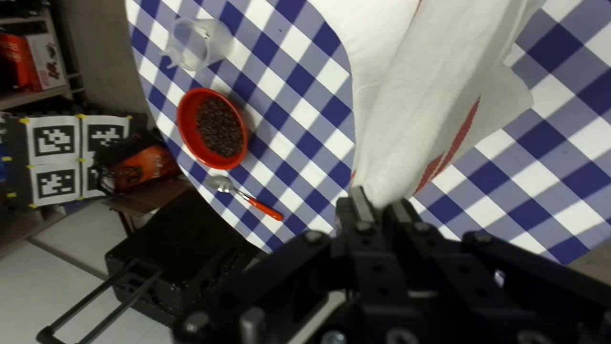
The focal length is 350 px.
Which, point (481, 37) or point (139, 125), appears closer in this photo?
point (481, 37)

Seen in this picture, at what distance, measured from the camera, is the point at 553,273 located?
0.105m

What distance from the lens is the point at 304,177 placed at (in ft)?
2.288

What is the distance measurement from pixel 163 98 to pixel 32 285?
188.9cm

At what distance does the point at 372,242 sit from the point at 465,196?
507mm

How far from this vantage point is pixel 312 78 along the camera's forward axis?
23.42 inches

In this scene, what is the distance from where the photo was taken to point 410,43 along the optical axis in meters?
0.152

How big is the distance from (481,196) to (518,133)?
11.4 cm

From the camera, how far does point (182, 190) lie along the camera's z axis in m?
1.850

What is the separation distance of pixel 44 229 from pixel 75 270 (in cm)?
35.6

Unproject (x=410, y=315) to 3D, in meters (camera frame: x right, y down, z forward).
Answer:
(0.023, 0.032, 0.078)

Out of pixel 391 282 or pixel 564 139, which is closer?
pixel 391 282

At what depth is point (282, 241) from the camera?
809mm

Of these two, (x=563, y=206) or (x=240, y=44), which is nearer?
(x=563, y=206)

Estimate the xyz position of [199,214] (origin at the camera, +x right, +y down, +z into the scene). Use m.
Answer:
(-0.526, 0.210, 1.740)

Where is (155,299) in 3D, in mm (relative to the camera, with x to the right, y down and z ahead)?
(-653, 553, 1528)

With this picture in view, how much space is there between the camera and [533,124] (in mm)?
483

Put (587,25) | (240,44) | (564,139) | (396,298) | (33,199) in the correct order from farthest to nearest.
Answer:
(33,199) → (240,44) → (564,139) → (587,25) → (396,298)

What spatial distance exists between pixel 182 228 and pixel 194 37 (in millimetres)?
1251

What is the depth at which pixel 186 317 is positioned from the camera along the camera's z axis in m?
0.084

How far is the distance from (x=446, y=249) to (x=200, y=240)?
1606 millimetres

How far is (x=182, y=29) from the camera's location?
566 millimetres

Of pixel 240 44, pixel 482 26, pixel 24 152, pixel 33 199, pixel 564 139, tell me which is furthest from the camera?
pixel 33 199
